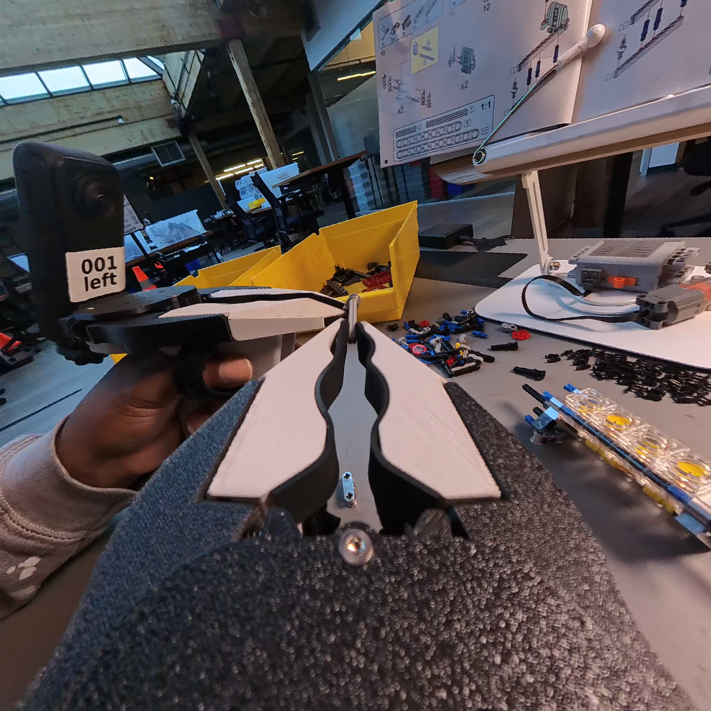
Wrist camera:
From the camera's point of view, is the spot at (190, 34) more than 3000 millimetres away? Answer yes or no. Yes.
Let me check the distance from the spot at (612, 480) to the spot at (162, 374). It's about 26.7 centimetres.
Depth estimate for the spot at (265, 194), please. About 328.5 centimetres from the camera.
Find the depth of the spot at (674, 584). Roughly 13.1 centimetres from the viewpoint.
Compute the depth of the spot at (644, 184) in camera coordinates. Close to 251.0 centimetres.
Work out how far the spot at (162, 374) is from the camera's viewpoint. Approximately 17.3 centimetres.
